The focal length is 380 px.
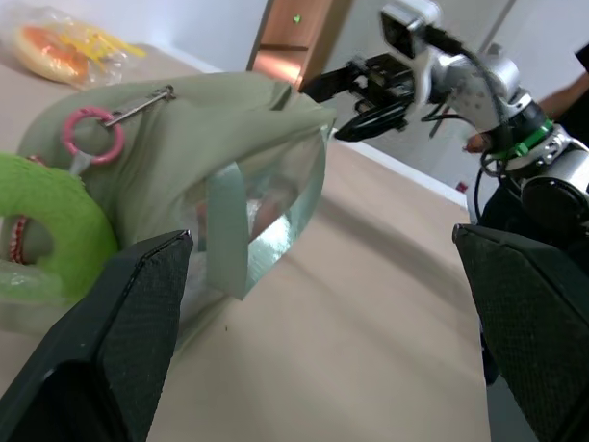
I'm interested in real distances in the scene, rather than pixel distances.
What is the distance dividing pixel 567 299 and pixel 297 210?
0.212 m

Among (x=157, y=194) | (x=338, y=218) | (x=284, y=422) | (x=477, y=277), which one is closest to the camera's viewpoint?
(x=477, y=277)

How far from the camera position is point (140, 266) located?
7.3cm

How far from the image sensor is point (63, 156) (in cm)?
14.9

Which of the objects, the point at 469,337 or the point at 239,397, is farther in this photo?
the point at 469,337

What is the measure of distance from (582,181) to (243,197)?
0.360 metres

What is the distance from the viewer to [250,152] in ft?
0.634

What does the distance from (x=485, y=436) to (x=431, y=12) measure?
1.132 ft

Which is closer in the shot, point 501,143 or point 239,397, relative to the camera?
point 239,397

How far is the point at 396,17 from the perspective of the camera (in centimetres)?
31.8

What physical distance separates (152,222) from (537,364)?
0.140 m

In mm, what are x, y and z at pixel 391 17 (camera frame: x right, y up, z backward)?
(83, 174, -321)

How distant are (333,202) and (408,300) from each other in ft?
0.575

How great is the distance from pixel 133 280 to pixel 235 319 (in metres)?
0.228

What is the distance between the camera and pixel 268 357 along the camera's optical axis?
268 millimetres

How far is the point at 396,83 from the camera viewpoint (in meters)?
0.352

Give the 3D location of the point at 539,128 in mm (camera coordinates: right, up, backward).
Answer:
(247, 93, -379)

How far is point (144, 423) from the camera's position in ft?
0.227

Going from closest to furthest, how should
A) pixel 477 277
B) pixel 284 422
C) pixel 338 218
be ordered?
pixel 477 277 → pixel 284 422 → pixel 338 218

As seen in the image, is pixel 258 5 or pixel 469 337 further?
pixel 258 5

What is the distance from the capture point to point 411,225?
553 mm

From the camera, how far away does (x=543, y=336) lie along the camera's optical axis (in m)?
0.067

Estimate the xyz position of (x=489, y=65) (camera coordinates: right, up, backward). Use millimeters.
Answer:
(183, 146, -353)
